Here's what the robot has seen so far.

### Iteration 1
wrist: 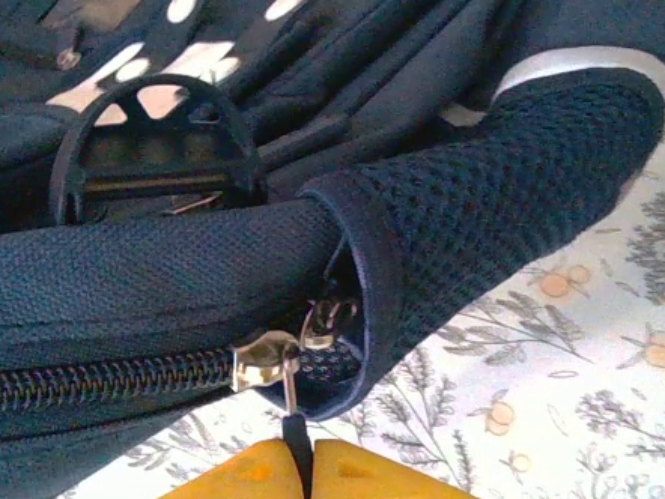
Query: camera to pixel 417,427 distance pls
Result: approx. 25.5cm
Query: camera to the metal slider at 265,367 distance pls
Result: approx. 9.1cm

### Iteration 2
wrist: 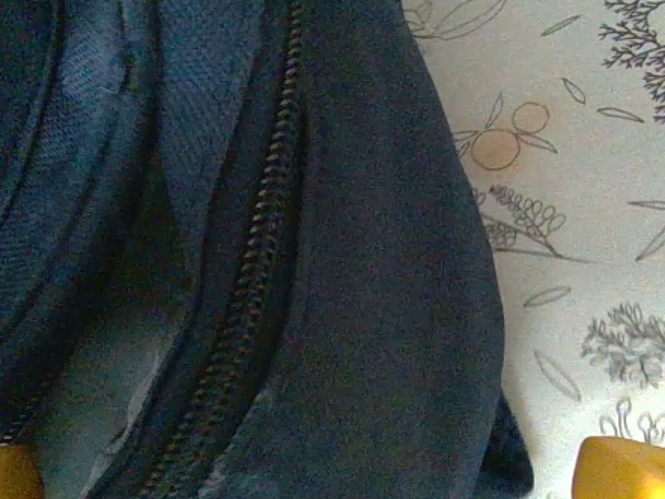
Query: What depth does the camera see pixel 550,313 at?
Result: approx. 14.3cm
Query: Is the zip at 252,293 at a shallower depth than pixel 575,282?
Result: yes
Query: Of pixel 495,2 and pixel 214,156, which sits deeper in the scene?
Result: pixel 495,2
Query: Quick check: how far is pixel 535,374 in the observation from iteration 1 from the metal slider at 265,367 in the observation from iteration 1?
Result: approx. 18.9cm
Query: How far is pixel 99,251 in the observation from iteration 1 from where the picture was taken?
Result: approx. 8.2cm

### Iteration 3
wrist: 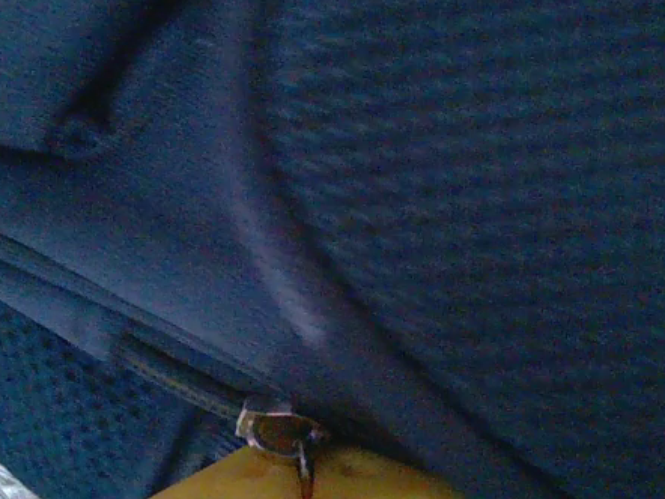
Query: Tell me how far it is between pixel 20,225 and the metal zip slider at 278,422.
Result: approx. 5.1cm

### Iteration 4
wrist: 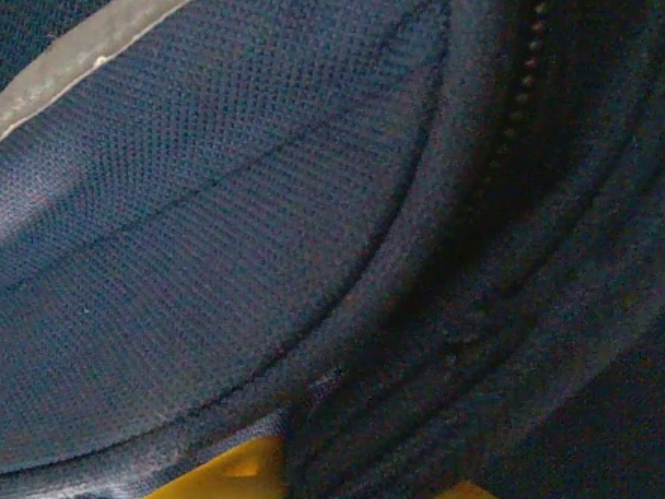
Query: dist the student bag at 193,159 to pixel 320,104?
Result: approx. 1.9cm
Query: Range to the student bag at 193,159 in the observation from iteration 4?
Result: approx. 7.7cm

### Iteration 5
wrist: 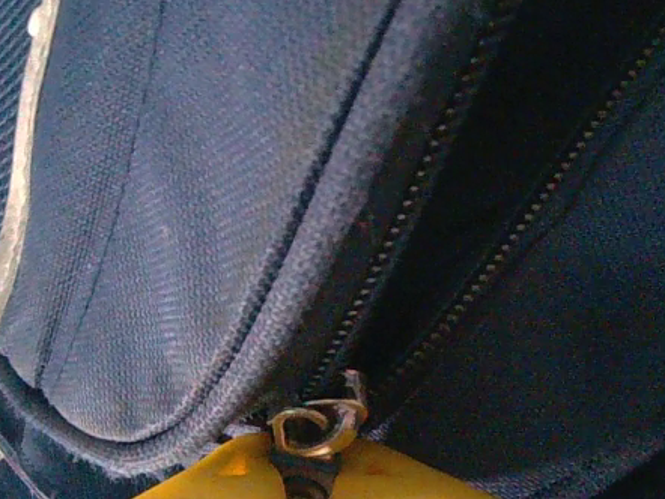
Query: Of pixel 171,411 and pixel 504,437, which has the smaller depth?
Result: pixel 171,411
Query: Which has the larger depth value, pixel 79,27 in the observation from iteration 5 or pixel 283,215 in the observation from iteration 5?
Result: pixel 79,27 in the observation from iteration 5
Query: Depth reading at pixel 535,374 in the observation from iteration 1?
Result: approx. 25.0cm

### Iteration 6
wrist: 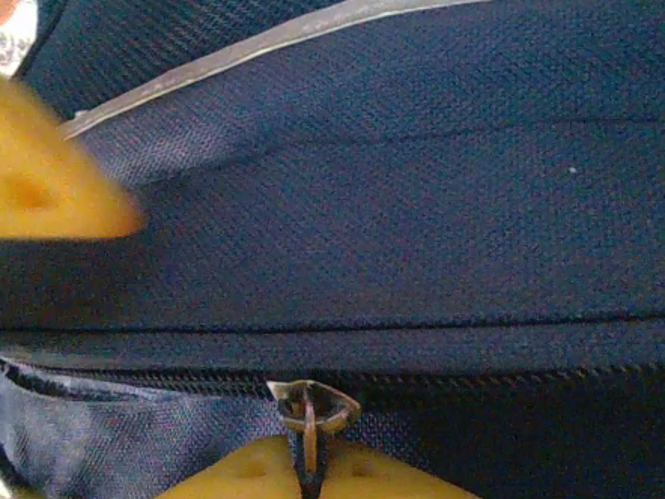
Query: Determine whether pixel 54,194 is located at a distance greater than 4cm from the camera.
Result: yes
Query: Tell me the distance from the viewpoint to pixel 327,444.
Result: approx. 8.8cm
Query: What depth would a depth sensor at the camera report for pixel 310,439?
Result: approx. 7.9cm
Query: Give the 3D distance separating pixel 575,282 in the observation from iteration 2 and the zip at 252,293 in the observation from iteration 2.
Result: approx. 9.2cm
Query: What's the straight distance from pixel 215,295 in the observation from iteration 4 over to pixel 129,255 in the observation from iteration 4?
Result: approx. 1.6cm
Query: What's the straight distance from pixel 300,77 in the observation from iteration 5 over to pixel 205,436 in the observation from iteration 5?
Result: approx. 5.3cm
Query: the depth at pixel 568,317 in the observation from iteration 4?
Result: approx. 6.8cm
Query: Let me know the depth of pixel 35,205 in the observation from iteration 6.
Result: approx. 7.6cm
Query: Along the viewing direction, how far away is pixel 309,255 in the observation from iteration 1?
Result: approx. 9.6cm
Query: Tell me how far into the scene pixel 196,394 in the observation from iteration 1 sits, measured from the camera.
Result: approx. 9.6cm
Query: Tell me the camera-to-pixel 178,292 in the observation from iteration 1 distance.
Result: approx. 8.6cm
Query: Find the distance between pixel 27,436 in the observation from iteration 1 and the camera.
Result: approx. 8.3cm
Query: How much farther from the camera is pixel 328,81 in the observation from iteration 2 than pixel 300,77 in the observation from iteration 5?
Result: 2.4cm
